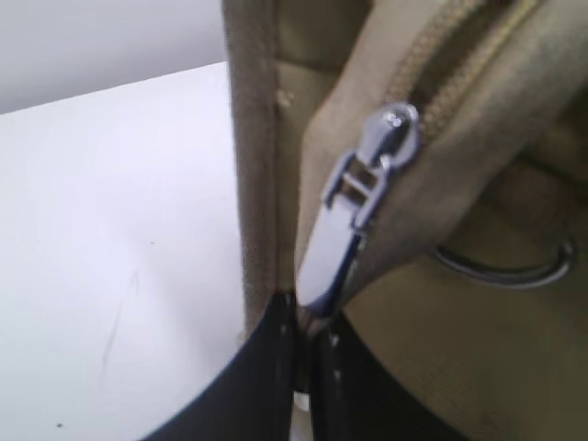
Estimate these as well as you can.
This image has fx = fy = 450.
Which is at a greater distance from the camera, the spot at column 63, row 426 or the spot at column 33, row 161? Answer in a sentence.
It's the spot at column 33, row 161.
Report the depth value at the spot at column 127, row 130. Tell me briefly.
33.8cm.
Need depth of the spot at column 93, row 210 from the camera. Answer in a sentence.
It's about 27.6cm away.
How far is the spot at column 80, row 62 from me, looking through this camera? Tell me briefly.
38.9cm, roughly.
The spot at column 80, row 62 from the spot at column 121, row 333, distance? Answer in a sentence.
My estimate is 27.1cm.
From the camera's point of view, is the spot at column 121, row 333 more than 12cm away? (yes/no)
yes
